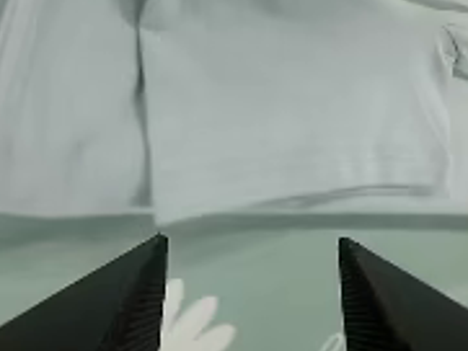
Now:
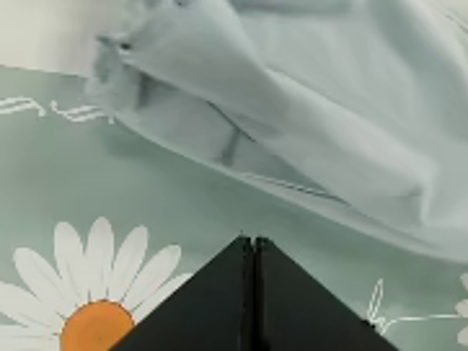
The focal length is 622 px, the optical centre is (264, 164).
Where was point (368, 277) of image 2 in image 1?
hidden
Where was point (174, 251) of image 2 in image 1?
[211, 305]
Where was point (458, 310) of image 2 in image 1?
out of view
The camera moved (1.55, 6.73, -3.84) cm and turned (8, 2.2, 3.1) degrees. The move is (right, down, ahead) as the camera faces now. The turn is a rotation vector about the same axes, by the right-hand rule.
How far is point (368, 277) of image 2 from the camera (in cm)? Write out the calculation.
Same point in image 1: hidden, so can't triangulate
Depth ≈ 40.1 cm
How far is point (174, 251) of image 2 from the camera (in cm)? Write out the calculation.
Same point in image 1: (211, 305)
Lens distortion: small
Without the rotation = (211, 305) rotated by (-8, -2.2, -3.1) degrees = (194, 404)
Shift in y = 404 - 251 = 153 px
Pixels from centre = 404 - 164 = 240 px
Depth = (focal length · move down - pixels from centre · move ahead) / shift = (622 · 6.73 - 240 · (-3.84)) / 153 = (4186.06 - (-921.6)) / 153 = 5107.66 / 153 = 33.4 cm
